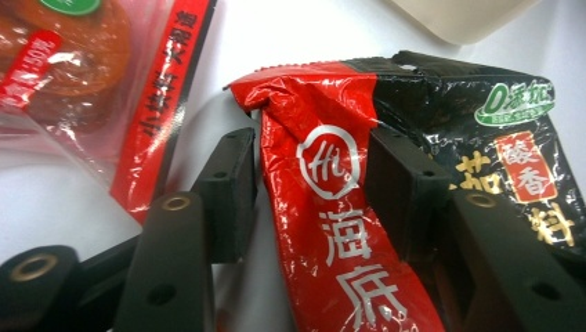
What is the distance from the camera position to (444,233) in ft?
0.23

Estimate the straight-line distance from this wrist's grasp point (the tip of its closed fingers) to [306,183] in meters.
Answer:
0.01

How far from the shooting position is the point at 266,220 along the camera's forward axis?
11.2cm

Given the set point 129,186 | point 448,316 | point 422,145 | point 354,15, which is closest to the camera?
point 448,316

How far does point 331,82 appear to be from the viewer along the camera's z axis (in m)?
0.10

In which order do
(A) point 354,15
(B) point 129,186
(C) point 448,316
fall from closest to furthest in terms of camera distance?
(C) point 448,316
(B) point 129,186
(A) point 354,15

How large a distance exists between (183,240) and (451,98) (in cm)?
11.4

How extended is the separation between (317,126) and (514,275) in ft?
0.22

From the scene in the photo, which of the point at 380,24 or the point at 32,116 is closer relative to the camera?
the point at 32,116

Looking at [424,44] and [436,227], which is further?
[424,44]

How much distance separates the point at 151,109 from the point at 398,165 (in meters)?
0.08

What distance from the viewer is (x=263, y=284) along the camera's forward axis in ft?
0.35

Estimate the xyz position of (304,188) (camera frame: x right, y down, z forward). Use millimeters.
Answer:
(4, 7, 96)

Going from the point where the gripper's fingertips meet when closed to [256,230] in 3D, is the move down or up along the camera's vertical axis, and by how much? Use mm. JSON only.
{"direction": "down", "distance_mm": 28}

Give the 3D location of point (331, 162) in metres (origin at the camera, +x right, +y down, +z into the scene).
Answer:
(0.013, -0.001, 0.103)

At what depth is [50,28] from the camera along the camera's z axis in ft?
0.29

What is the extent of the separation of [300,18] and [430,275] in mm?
126

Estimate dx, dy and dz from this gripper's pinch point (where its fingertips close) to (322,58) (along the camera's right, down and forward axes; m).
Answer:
(0.010, -0.047, 0.036)

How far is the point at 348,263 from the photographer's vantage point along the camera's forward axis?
0.09 meters

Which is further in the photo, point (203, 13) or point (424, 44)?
point (424, 44)

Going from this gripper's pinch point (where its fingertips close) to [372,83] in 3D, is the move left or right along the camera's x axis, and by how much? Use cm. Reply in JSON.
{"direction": "right", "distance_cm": 2.3}

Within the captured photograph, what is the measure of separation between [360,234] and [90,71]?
98mm

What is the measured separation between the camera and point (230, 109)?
4.80 inches

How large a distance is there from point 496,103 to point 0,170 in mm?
187

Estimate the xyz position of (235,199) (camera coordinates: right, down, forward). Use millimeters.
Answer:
(-15, 9, 77)

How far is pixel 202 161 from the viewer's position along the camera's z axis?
0.368ft

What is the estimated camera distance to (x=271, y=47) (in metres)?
0.14
